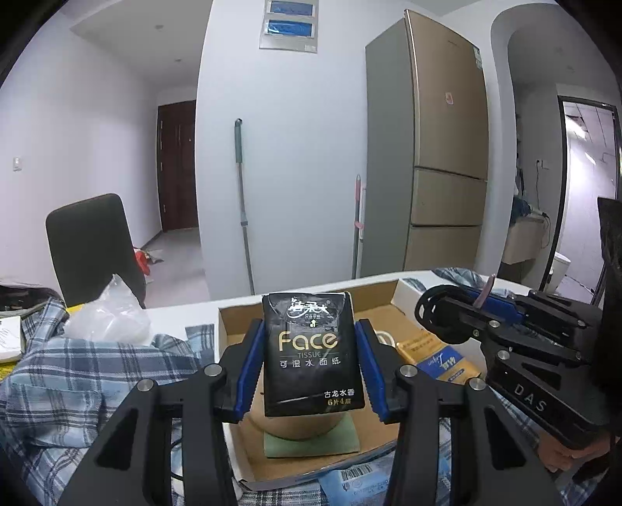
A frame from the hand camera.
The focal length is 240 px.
the point at 282,203 distance to camera: 1252 mm
fridge position in the image: 435,156
closest to lens, the point at 181,276 or the point at 205,235: the point at 205,235
viewer distance to the open cardboard box at 233,323: 250 mm
